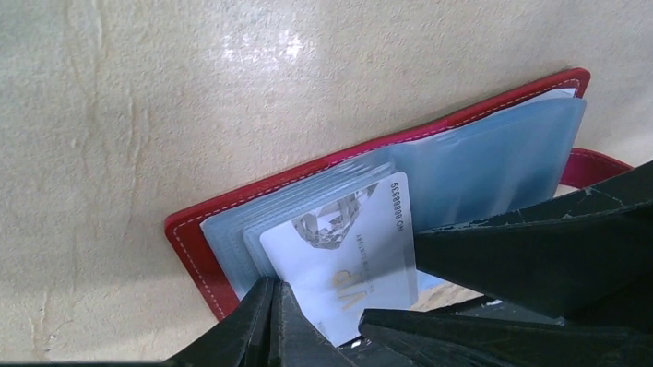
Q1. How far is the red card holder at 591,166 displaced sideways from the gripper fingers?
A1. right by 138 mm

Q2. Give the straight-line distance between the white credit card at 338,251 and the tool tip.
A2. 28 mm

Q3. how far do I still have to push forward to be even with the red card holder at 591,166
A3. 52 mm

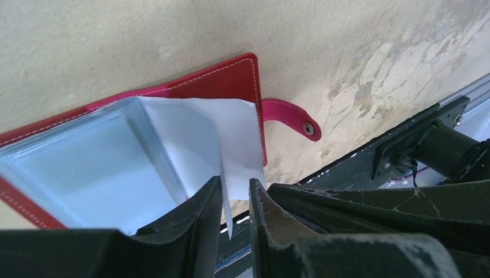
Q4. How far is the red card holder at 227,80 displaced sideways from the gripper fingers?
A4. left by 6 mm

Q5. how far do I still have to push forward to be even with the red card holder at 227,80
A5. 56 mm

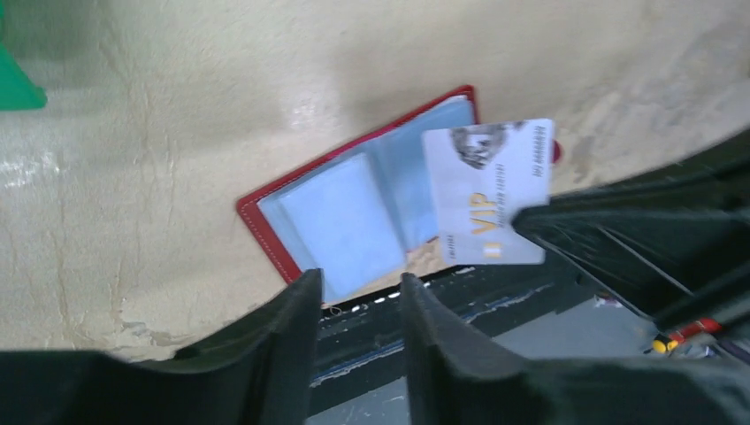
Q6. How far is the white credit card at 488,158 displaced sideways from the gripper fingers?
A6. right by 56 mm

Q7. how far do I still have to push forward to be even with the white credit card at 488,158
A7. 51 mm

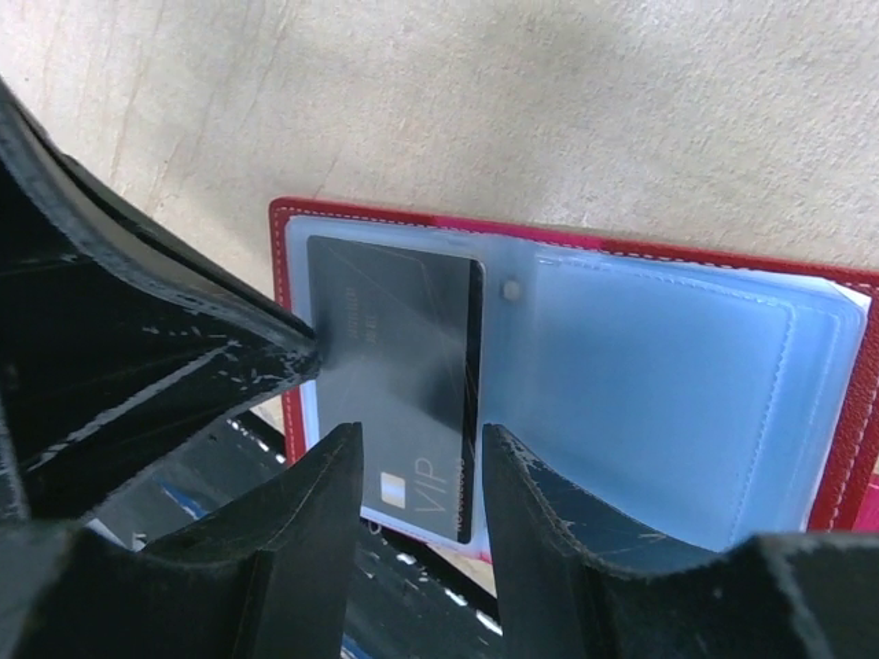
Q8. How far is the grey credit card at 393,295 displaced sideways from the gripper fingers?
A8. left by 7 mm

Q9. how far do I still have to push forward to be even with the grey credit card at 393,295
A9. 35 mm

